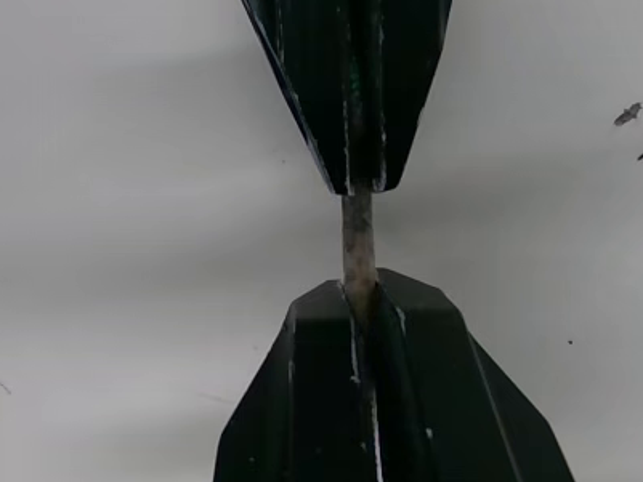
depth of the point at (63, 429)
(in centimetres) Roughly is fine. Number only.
14

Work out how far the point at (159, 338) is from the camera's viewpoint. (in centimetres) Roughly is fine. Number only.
14

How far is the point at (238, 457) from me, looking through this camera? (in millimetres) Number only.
65

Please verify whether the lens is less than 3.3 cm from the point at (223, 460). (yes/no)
No

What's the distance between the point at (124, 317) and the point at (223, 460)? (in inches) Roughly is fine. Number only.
3

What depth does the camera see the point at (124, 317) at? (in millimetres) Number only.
137

